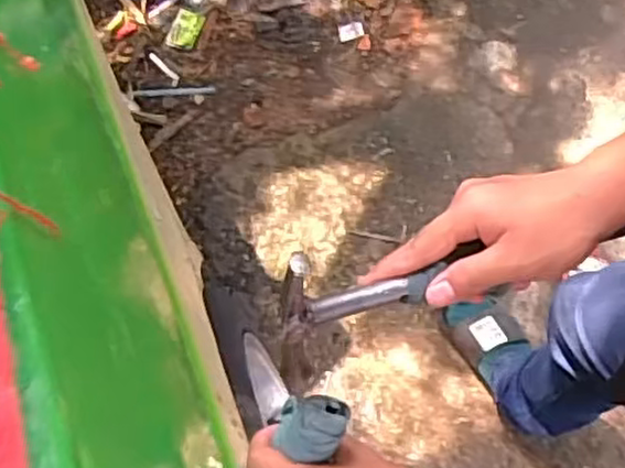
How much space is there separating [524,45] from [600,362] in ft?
2.849

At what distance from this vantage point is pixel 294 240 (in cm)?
137.5

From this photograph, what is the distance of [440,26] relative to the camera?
1467mm

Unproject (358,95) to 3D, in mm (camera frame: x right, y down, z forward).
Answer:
(92, -272, 1468)

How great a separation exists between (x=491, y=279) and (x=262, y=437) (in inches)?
7.79

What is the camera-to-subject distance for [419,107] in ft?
4.709

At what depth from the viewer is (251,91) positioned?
1.501 meters

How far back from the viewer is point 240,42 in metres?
1.538

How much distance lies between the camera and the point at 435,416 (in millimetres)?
1269

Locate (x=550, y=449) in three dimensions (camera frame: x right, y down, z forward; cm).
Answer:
(38.0, 33.9, 122.6)

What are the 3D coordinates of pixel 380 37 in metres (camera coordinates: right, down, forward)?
(0.139, -0.395, 1.503)

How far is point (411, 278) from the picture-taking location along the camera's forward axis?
0.461 meters

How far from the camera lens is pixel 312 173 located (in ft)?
4.632

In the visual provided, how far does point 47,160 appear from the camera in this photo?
54.5 cm

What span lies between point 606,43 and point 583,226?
3.667ft
